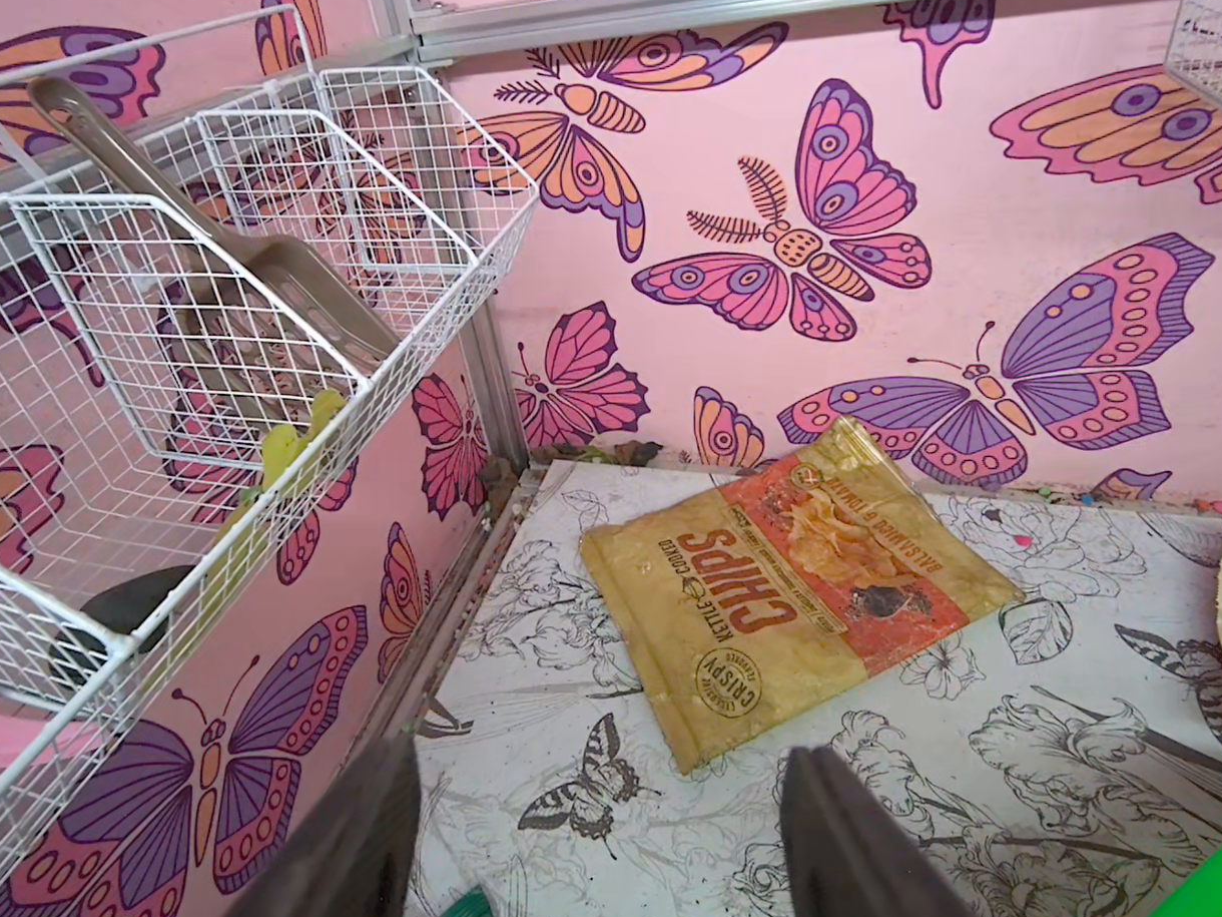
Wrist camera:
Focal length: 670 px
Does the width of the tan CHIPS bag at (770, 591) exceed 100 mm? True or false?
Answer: true
